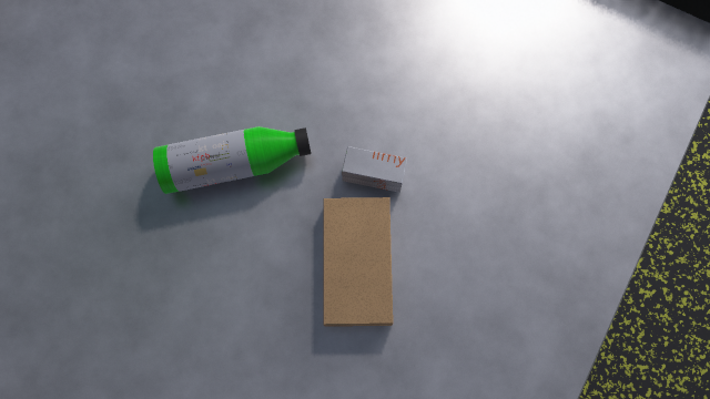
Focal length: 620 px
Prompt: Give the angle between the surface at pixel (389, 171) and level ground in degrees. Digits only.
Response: 0

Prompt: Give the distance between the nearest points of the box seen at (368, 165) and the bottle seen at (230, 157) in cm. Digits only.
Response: 4

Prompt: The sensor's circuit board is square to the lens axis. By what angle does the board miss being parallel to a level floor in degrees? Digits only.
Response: 15

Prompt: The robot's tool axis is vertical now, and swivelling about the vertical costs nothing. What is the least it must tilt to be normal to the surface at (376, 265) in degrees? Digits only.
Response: 0

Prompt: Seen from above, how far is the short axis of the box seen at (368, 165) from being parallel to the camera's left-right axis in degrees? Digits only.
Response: 76

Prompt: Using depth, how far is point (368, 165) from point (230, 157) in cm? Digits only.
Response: 15

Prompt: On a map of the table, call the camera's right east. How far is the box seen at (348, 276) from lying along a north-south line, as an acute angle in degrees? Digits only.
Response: 1

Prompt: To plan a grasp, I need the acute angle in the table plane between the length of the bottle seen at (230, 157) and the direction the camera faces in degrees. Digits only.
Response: 79

